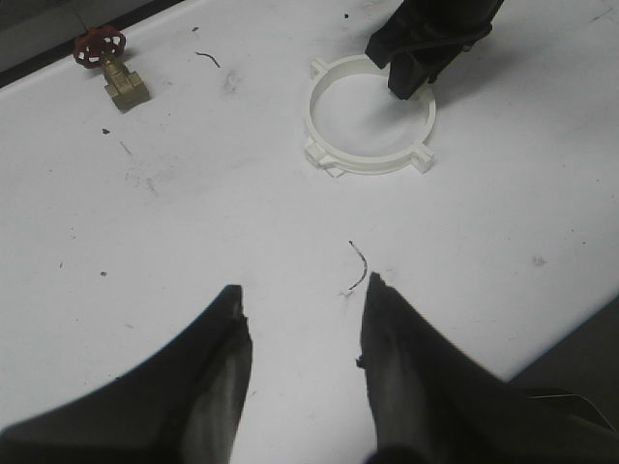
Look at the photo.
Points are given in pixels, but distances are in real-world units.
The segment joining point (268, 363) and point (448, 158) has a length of 9 inches.
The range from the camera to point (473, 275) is 15 inches.
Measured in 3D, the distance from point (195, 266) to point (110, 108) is 8 inches.
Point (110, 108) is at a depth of 18 inches.
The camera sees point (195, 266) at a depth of 15 inches.
